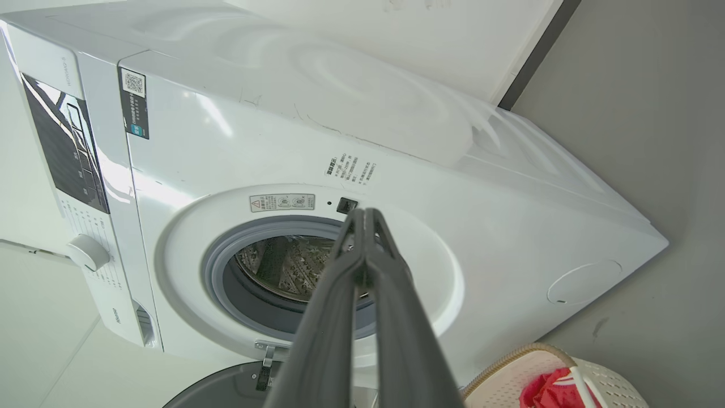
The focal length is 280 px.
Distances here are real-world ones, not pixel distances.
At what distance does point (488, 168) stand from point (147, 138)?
38.3cm

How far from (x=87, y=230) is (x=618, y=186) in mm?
872

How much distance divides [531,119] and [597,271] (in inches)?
19.84

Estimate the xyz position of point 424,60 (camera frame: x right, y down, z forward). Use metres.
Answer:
(0.181, -0.398, 0.790)

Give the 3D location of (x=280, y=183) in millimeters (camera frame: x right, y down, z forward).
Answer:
(-89, -19, 311)

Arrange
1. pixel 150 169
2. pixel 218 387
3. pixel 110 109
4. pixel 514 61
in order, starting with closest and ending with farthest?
pixel 110 109 < pixel 150 169 < pixel 218 387 < pixel 514 61

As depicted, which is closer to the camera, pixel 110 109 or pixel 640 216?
pixel 110 109

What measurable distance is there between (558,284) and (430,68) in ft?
2.105

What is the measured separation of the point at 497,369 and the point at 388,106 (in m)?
0.479

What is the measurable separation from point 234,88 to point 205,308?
16.40 inches

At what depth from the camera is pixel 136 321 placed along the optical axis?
0.506 meters

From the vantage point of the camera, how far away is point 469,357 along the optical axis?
58.2cm

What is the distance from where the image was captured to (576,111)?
0.633 meters

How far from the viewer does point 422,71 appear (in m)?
0.806

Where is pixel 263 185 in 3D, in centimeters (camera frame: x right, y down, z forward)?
(-10.9, -1.8, 31.3)

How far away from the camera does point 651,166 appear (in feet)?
1.499

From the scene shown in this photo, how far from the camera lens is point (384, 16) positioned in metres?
0.728

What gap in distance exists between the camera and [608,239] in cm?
37.5

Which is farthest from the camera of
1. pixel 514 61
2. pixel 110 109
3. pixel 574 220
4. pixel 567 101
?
pixel 514 61

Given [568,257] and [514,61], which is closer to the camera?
[568,257]

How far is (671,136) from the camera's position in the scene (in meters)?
0.435

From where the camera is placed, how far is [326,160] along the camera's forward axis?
29.4 centimetres

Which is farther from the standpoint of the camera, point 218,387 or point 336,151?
point 218,387
